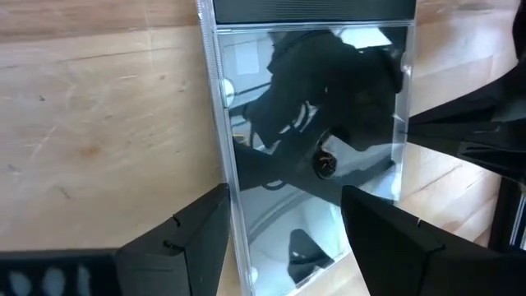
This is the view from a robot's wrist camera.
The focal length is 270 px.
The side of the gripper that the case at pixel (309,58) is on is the right.
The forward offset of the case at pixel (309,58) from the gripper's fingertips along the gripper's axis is 3.5 cm.
